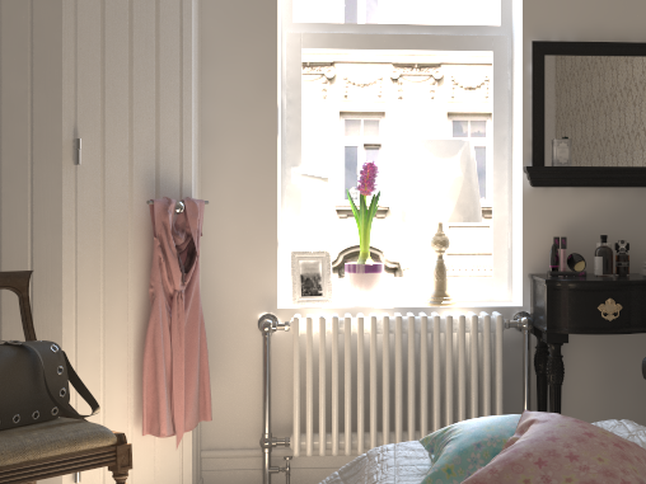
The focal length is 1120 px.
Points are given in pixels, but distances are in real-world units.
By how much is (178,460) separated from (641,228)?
1962 mm

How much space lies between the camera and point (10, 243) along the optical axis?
3709 millimetres

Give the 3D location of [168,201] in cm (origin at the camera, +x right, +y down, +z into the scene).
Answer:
(-52, -14, 392)

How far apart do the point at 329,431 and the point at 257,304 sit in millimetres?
565

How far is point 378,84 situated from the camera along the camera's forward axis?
4.58 m

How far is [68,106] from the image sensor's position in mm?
3708

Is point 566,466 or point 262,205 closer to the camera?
point 566,466

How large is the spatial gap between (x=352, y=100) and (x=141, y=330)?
1320 millimetres

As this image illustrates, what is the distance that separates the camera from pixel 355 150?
459cm

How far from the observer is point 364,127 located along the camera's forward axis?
4.59 metres

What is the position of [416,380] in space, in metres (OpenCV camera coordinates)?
(0.36, 0.54, 4.36)

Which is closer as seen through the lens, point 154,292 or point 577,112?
point 154,292

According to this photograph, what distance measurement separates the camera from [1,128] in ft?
12.1

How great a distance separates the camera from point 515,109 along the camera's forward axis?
4.49 m

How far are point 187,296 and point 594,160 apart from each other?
1.65m

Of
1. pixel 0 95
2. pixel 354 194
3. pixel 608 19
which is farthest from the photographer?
pixel 354 194

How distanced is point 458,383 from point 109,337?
1298 mm

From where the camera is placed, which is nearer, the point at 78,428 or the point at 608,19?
the point at 78,428

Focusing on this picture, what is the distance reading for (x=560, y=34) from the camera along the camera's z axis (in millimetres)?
4315

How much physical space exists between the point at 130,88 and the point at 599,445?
236 centimetres

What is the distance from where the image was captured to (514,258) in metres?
4.55

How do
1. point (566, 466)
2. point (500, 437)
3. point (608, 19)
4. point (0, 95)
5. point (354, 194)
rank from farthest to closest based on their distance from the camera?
point (354, 194)
point (608, 19)
point (0, 95)
point (500, 437)
point (566, 466)

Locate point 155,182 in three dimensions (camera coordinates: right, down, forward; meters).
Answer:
(-0.57, -0.21, 3.96)
